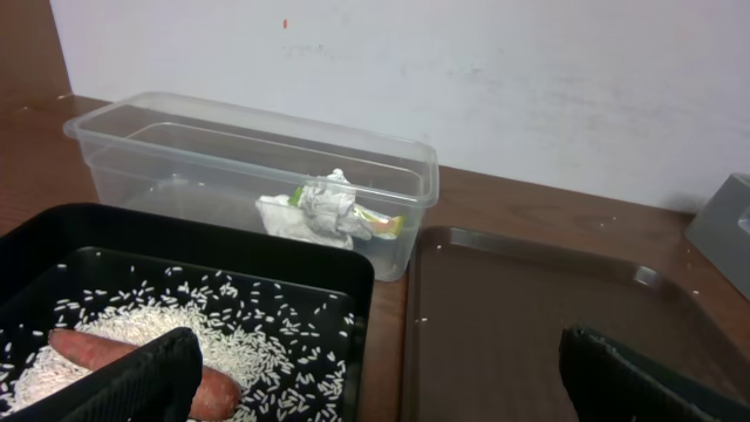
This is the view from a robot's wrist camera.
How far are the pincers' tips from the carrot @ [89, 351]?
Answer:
9in
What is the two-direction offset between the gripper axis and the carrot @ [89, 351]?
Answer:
7in to the left and 4in down
